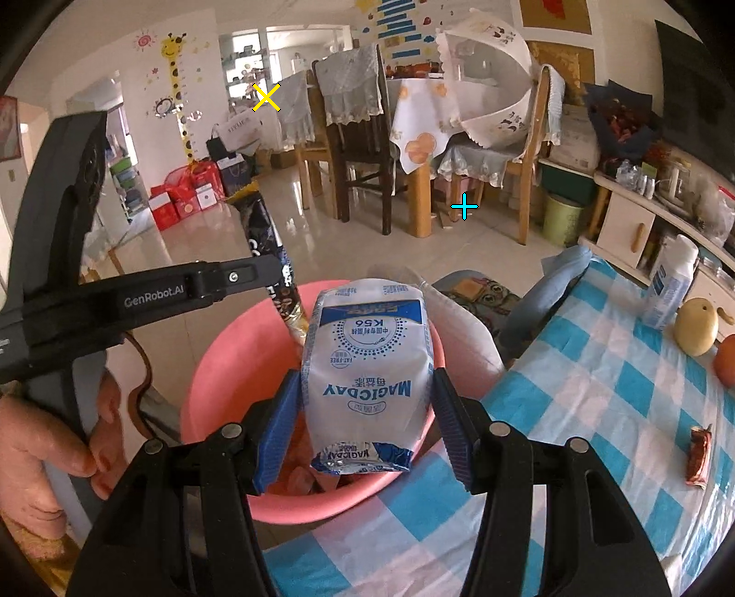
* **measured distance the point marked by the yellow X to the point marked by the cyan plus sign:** 314.3 centimetres
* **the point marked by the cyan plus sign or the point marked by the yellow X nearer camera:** the point marked by the cyan plus sign
